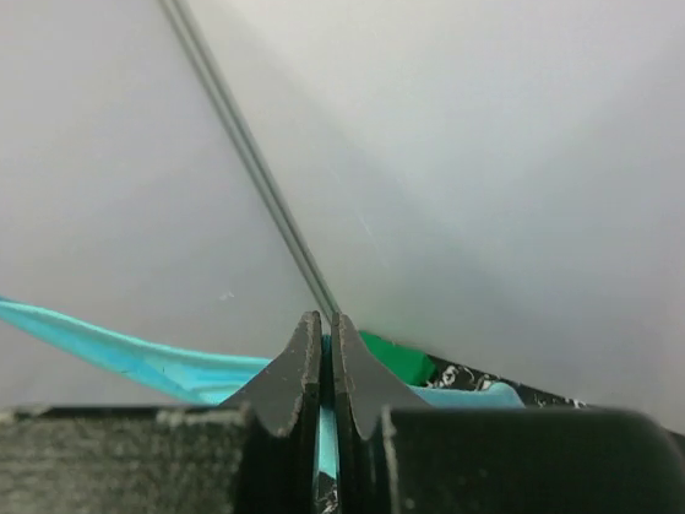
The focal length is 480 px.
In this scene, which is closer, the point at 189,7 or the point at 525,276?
the point at 525,276

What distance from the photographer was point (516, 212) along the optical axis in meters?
0.616

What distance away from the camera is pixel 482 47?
0.509 meters

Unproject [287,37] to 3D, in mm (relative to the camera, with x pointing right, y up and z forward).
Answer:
(-78, 311, 677)

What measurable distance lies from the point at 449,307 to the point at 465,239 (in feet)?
0.562

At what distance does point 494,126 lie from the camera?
560 mm

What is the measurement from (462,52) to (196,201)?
0.544 meters

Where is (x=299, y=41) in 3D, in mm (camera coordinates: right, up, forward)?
(-60, 300, 667)

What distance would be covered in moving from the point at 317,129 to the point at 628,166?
438mm

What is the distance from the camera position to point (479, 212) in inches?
25.80

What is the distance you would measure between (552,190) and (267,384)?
550 millimetres

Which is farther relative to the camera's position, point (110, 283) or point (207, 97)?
point (207, 97)

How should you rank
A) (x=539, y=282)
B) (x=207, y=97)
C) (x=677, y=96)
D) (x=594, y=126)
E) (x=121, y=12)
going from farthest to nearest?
(x=207, y=97)
(x=121, y=12)
(x=539, y=282)
(x=594, y=126)
(x=677, y=96)

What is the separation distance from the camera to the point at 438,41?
0.537 metres

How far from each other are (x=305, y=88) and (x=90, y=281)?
462 millimetres

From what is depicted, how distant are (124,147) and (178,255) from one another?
0.205 meters

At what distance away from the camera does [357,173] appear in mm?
767

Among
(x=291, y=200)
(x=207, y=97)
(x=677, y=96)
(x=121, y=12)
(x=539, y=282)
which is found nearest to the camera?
(x=677, y=96)

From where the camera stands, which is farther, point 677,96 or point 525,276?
point 525,276

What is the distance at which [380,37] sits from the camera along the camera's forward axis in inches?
22.87

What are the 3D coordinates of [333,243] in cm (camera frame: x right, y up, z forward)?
(-1.7, 2.6, 94.6)

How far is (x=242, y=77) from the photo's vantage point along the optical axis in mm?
804

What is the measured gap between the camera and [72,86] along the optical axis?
721mm
